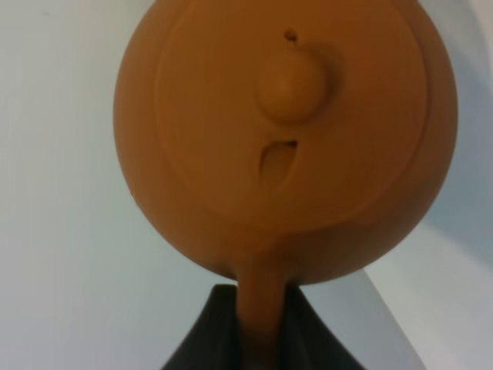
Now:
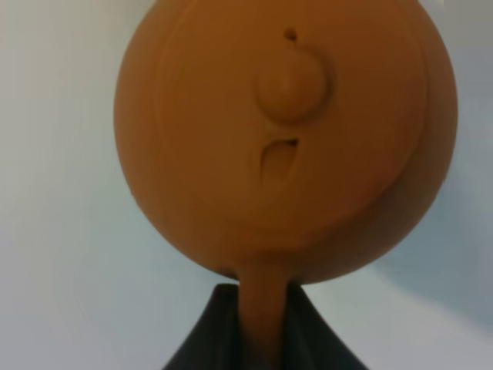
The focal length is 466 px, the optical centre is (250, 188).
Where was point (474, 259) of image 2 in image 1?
out of view
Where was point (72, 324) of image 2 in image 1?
out of view
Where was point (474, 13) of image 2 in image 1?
out of view
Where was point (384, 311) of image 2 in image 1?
out of view
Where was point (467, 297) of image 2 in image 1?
out of view
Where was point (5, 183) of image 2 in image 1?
[137, 263]
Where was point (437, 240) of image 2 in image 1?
out of view
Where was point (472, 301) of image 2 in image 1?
out of view
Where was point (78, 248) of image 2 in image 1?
hidden
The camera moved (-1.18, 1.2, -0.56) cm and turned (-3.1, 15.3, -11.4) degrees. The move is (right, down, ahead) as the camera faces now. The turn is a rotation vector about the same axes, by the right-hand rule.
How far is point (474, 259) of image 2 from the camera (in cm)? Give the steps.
In image 1: out of view, so can't triangulate
Depth ≈ 17.3 cm
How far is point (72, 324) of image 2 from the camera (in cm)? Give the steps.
In image 1: out of view, so can't triangulate
Depth ≈ 29.4 cm
